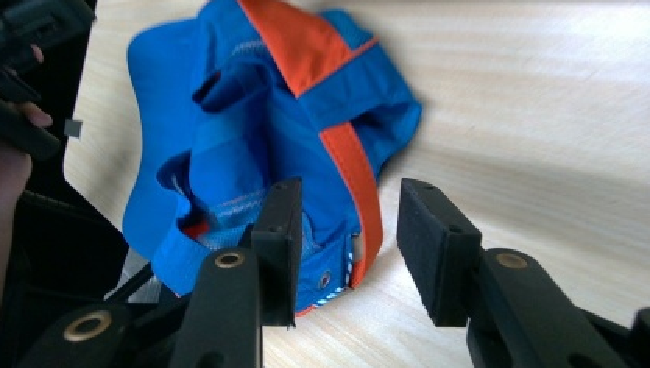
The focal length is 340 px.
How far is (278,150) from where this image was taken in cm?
18.6

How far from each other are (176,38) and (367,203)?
176 millimetres

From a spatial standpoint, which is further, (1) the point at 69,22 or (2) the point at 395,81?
(1) the point at 69,22

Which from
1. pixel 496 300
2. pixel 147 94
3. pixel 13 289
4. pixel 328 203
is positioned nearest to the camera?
pixel 496 300

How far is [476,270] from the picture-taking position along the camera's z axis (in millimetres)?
73

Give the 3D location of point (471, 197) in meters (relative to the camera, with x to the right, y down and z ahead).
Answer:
(0.062, 0.006, 0.144)

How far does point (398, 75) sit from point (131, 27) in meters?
0.31

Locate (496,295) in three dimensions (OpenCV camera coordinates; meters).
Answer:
(0.031, 0.020, 0.062)

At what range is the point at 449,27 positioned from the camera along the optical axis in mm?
155

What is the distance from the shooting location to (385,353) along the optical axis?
0.16m

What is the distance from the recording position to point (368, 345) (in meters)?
0.17

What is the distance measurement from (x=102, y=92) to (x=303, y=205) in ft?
1.03

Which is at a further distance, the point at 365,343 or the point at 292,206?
the point at 365,343

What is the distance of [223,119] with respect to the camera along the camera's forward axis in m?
0.17

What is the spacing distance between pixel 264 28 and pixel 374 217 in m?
0.10

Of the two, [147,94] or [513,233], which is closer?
[513,233]

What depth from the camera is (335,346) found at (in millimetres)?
177

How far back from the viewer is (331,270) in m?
0.16

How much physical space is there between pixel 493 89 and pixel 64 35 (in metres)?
0.25

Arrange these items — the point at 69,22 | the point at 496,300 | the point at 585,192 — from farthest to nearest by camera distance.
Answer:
the point at 69,22 > the point at 585,192 > the point at 496,300

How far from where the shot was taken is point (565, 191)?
0.13 metres

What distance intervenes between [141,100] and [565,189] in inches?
10.97

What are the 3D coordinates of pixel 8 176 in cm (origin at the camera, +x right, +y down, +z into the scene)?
(-24.6, -0.5, 26.0)
